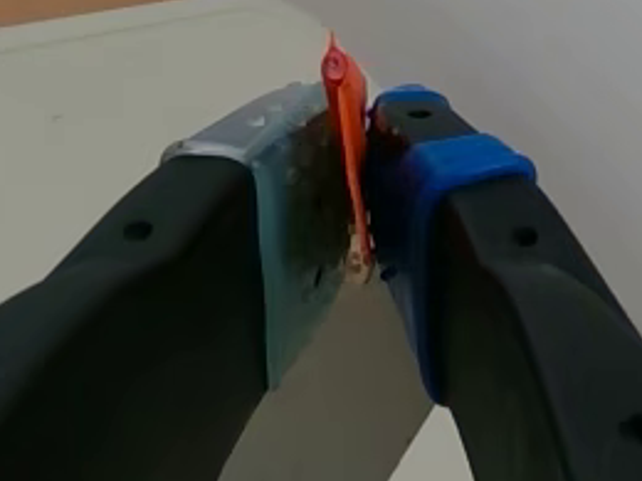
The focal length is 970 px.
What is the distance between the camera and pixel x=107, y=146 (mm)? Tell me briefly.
The camera is 517 millimetres from pixel x=107, y=146.
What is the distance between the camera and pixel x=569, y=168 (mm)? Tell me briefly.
The camera is 689 millimetres from pixel x=569, y=168.
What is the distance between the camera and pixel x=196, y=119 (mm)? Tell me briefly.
The camera is 548 millimetres from pixel x=196, y=119.
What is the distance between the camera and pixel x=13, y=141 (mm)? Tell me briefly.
The camera is 499 millimetres from pixel x=13, y=141.
